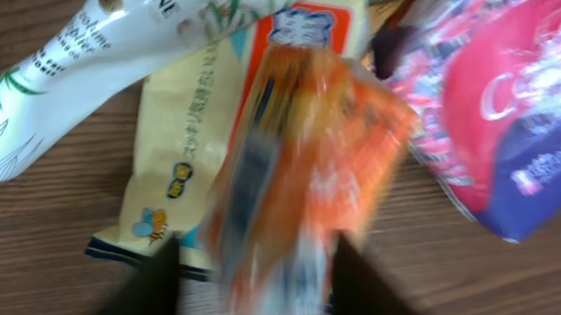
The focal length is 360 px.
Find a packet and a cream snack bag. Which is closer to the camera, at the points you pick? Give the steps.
Packet: at (489, 49), depth ≈ 14.9 cm
Cream snack bag: at (196, 92), depth ≈ 17.1 cm
Comparison: 14.9 < 17.1
Closer to the camera: packet
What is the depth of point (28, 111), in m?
0.144
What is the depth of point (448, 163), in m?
0.160
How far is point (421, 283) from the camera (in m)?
0.242
